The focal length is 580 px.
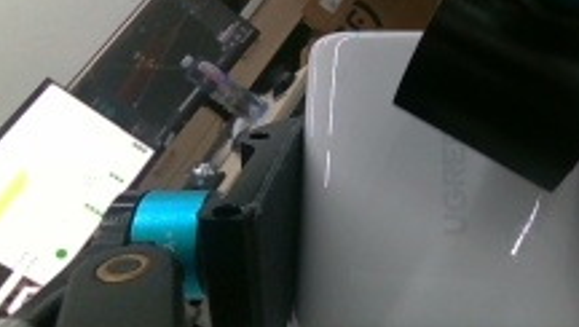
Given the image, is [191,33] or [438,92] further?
[191,33]

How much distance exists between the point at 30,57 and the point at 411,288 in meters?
3.025

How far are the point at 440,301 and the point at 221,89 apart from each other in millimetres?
1583

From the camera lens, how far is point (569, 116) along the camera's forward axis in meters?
0.081

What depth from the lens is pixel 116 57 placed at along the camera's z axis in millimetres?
1761

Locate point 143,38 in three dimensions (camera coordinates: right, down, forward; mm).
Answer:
(-410, -362, 1781)

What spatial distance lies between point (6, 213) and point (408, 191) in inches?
66.64

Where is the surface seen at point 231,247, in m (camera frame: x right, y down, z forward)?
(-0.007, 0.010, 0.073)

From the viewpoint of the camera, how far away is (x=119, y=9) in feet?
9.712

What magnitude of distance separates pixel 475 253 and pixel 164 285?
42mm

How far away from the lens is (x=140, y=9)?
1790 mm

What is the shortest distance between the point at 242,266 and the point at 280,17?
103.83 inches

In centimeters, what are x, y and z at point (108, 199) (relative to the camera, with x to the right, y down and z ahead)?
(-47.5, 9.7, 168.3)

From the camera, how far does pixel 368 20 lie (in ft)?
8.072

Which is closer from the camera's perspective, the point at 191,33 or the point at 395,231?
the point at 395,231

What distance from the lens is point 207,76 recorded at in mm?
1618

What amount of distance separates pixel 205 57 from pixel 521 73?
1780 millimetres

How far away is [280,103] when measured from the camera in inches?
61.91

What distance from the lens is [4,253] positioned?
1.600 m

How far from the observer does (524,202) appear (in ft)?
0.271
